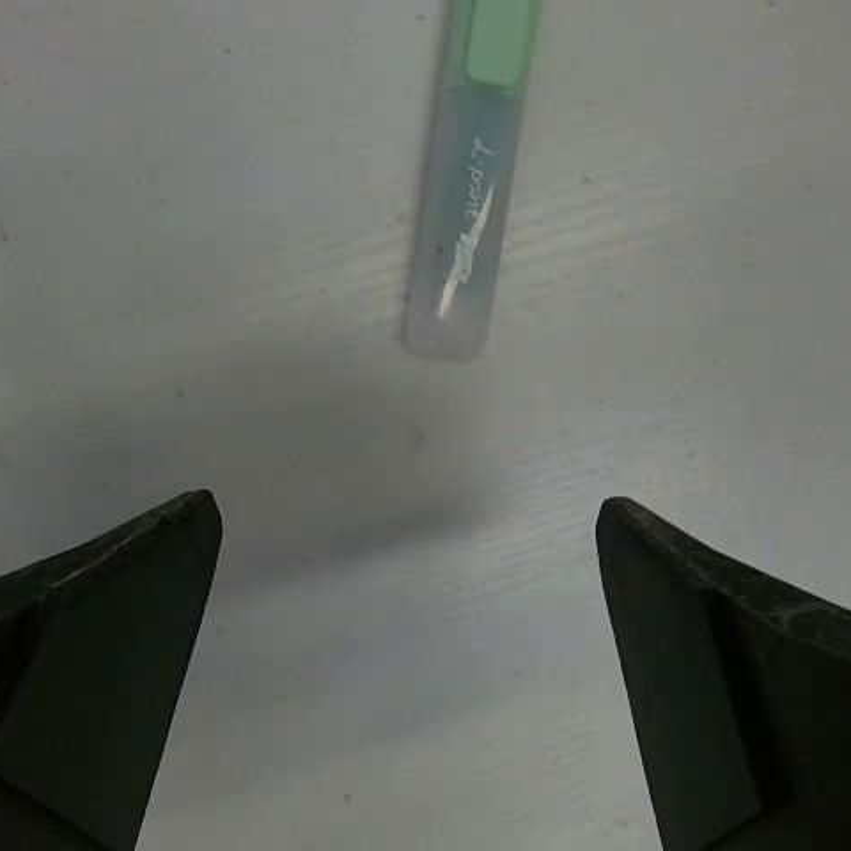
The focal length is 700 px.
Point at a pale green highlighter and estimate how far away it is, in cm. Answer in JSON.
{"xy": [491, 34], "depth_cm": 18.2}
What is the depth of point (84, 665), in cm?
9.3
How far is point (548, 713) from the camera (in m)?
0.227
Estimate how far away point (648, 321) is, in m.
0.214
